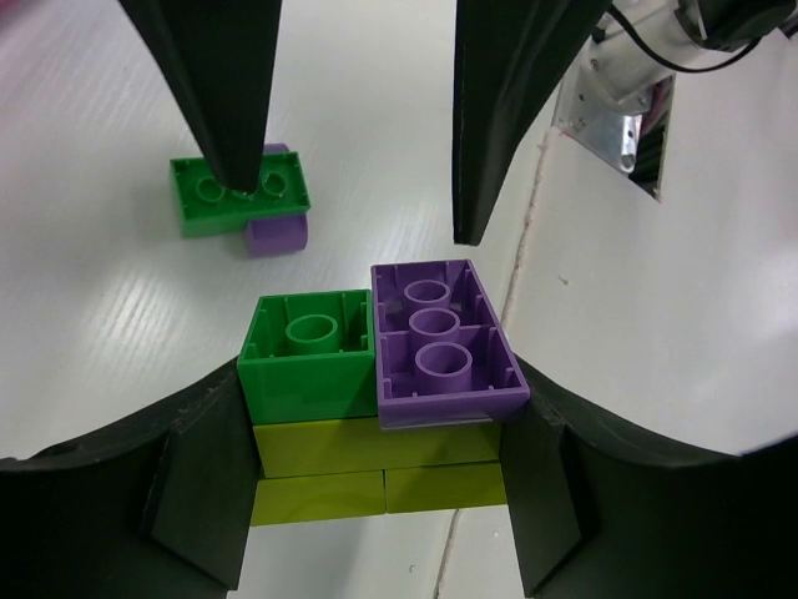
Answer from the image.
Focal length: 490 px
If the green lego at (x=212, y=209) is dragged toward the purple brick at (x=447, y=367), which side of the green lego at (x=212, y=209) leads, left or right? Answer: Right.
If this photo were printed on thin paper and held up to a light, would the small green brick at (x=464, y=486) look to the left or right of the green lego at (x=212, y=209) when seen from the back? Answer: Left.
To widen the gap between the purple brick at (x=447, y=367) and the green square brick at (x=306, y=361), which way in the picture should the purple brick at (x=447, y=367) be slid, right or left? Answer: Right.
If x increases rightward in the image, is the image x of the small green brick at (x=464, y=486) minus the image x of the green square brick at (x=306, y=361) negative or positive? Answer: Positive.
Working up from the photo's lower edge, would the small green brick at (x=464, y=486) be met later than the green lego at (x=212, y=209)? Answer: No.
